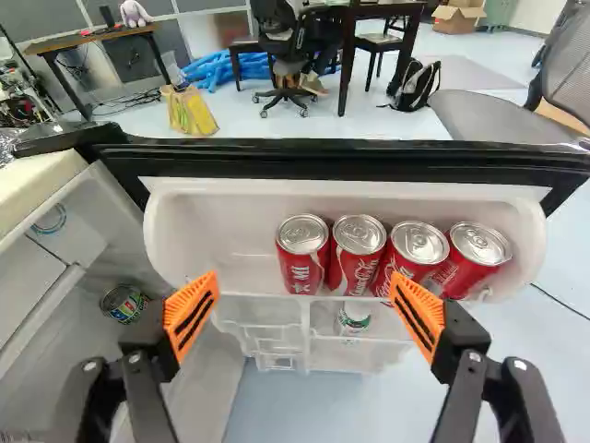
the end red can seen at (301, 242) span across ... 5.0 cm.
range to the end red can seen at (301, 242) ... 21.8 cm.
